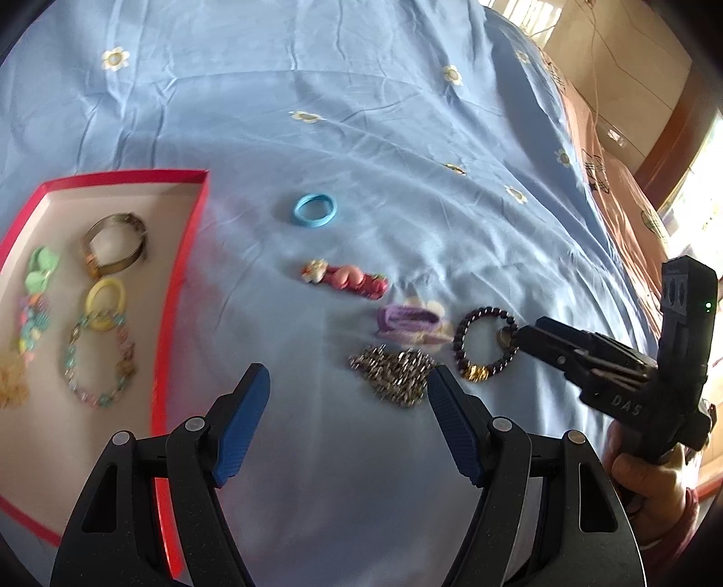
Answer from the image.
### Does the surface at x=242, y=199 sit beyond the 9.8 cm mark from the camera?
Yes

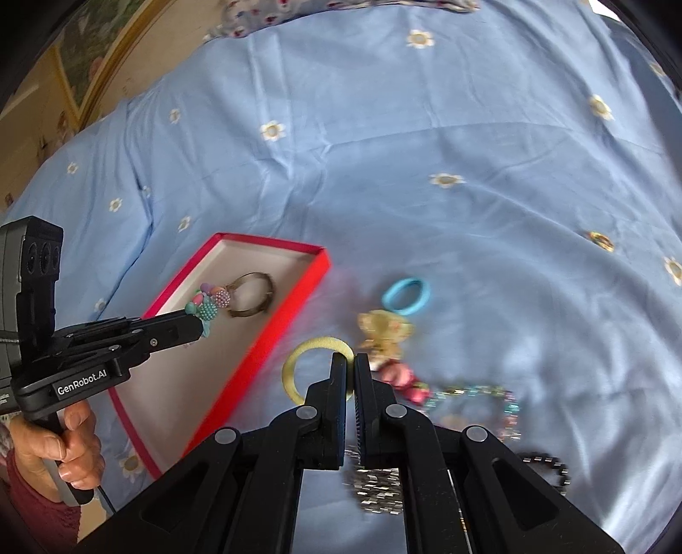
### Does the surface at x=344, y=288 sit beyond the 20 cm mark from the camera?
Yes

